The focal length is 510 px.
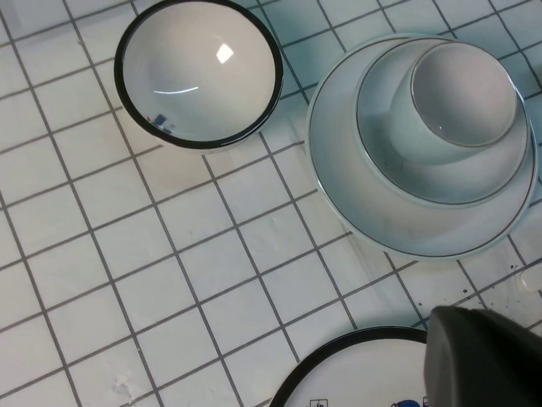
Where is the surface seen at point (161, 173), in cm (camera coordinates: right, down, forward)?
(-8.1, -2.2, 38.0)

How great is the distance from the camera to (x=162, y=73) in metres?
0.367

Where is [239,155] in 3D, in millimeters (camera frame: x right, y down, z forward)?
(-24, -37, 389)

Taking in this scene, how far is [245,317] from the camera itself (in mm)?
361

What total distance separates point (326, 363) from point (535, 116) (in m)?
0.268

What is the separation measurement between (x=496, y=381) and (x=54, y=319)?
12.81 inches

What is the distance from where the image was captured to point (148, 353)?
34.8 cm

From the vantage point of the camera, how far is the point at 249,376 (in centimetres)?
35.1

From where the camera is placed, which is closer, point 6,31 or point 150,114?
point 150,114

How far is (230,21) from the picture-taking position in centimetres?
36.4

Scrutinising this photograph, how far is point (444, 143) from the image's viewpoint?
314 mm

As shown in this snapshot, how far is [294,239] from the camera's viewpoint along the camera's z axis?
14.85 inches

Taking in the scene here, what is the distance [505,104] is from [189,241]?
232 millimetres

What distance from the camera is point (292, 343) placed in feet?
1.179

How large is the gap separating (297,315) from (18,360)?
189mm

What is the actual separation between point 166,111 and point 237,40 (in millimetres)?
72

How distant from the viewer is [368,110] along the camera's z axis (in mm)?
372

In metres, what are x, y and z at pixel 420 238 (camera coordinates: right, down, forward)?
(0.110, 0.026, 0.376)

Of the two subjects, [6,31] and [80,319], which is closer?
[80,319]

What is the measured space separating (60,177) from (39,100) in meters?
0.061
